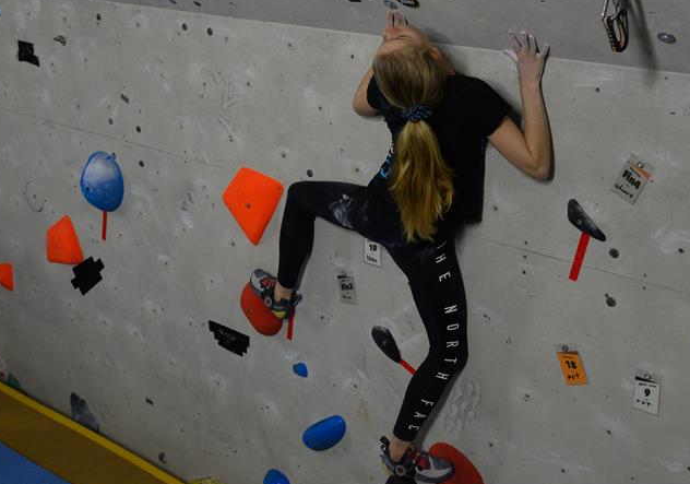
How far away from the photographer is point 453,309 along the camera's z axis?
2.27 m

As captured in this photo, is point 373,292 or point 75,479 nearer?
point 373,292

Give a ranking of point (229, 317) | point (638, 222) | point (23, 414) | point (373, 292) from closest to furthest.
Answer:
1. point (638, 222)
2. point (373, 292)
3. point (229, 317)
4. point (23, 414)

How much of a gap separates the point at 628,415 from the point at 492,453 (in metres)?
0.42

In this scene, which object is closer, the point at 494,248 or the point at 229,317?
the point at 494,248

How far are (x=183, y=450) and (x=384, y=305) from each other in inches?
49.3

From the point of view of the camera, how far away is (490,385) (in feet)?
7.64

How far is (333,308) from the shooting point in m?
2.62

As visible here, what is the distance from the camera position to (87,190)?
10.3ft

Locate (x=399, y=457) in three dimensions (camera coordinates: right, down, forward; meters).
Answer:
(0.14, 0.57, 2.47)

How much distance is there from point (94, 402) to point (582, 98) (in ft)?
8.10

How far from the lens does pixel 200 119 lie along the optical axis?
108 inches

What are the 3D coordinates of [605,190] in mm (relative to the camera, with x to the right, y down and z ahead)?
(556, -110, 1940)

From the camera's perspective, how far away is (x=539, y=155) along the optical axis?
1.95 meters

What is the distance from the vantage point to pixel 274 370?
9.47 feet

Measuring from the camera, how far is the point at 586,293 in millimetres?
2059

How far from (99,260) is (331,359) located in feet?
3.57

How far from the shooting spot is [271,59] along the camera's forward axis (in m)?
2.48

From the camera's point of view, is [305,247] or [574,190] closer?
[574,190]

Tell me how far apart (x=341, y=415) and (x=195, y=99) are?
1031mm

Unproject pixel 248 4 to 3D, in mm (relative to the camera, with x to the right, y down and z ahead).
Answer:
(-257, -629, 2392)

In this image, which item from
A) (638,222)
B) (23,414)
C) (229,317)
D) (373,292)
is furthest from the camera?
(23,414)

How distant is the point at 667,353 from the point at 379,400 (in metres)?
0.89
